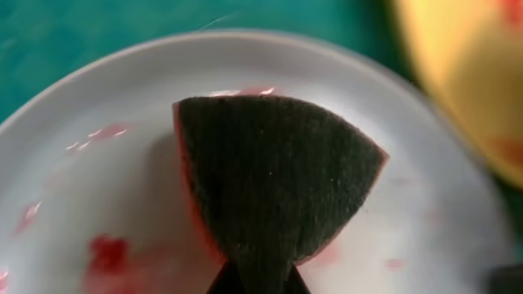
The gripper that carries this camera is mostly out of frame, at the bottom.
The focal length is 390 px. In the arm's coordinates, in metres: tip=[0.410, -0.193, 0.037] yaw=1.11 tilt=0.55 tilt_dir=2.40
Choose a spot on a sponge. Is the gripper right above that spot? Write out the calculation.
Sponge: at (274, 177)
Where the gripper would land: (254, 280)
Error right in the image: about 0.002 m
Error up in the image: about 0.025 m
Image right, in the arm's axes = (cos(yaw), sin(yaw)) = (cos(1.11), sin(1.11)) = (0.445, 0.896)
Image up, in the arm's axes = (-sin(yaw), cos(yaw)) = (-0.896, 0.445)
Move = error right * image right + error up * image up = 0.002 * (0.445, 0.896) + 0.025 * (-0.896, 0.445) = (-0.022, 0.013) m
Target = tip + move = (0.410, -0.193) + (-0.022, 0.013) = (0.388, -0.180) m
Distance to move = sqrt((-0.022)^2 + 0.013^2) = 0.026 m
Lined up (within 0.02 m)? 0.026 >= 0.02, so no
